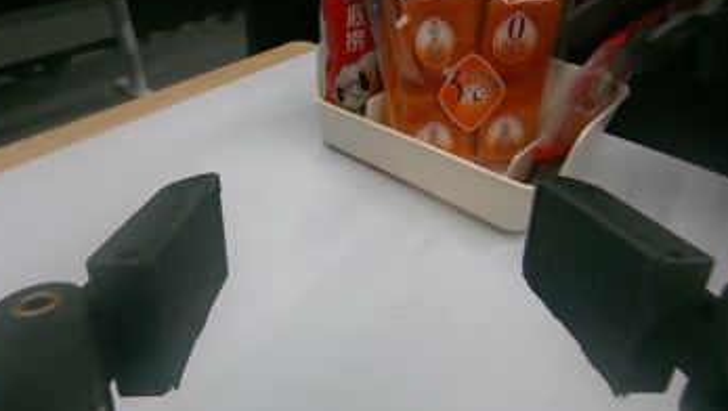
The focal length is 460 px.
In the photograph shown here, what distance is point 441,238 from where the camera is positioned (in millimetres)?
357

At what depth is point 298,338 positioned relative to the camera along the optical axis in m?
0.275

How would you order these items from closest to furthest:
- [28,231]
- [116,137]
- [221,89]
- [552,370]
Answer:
[552,370], [28,231], [116,137], [221,89]

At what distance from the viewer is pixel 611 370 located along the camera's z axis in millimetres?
83

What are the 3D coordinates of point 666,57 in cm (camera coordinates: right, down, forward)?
(19.9, -9.7, 30.9)

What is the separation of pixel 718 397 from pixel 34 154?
503 mm

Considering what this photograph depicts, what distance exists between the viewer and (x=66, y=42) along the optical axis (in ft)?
5.149

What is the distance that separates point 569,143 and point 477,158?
0.076 metres

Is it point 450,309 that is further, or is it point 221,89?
point 221,89

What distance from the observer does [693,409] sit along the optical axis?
0.224 feet

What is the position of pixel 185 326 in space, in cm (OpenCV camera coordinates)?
(-3.4, 2.3, 8.4)

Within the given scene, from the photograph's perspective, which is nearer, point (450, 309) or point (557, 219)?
point (557, 219)

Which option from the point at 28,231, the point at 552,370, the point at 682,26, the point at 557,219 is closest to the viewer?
the point at 557,219

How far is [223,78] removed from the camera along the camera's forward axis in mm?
564

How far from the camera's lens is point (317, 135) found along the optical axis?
46.1 centimetres

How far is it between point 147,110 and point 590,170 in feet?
1.512

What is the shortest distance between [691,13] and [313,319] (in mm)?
310

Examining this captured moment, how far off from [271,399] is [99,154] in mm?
292

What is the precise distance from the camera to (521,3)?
361mm

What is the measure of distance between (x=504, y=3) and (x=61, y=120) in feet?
5.845

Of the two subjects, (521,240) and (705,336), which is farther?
(521,240)

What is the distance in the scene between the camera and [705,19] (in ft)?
0.981

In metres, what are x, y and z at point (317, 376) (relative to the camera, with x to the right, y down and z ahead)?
(-0.027, 0.098, 0.257)
